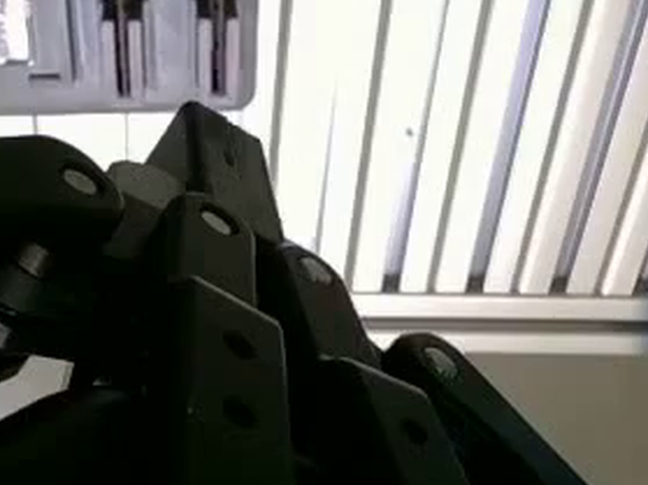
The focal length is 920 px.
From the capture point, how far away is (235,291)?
108 millimetres

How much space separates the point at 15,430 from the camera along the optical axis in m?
0.077

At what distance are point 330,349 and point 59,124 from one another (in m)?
0.289

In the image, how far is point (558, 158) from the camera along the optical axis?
41.6cm

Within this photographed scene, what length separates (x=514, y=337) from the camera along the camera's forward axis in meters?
0.469

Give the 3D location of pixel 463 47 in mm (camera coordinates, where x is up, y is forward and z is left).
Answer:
(78, 379, -55)

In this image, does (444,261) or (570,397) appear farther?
(570,397)

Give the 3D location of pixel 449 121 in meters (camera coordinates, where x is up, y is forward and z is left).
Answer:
(0.051, 0.399, -0.051)

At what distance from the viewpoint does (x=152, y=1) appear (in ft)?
1.120

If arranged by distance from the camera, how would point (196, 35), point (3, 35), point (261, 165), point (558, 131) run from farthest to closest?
point (558, 131)
point (196, 35)
point (3, 35)
point (261, 165)

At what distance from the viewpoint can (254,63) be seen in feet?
1.196

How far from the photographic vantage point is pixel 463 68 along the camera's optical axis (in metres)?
0.385

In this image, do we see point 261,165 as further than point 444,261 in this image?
No

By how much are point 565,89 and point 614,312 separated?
0.127 metres

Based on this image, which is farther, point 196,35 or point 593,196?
point 593,196

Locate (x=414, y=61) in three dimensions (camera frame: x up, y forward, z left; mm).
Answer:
(73, 380, -36)

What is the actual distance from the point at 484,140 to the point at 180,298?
1.069 feet

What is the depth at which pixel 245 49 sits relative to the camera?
0.359 m

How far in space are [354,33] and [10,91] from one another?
0.457ft

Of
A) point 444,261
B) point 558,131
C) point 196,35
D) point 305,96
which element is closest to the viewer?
point 196,35

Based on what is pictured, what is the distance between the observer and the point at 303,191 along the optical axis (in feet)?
1.341

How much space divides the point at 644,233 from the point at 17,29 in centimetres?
29.0

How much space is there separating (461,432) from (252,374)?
0.034 m
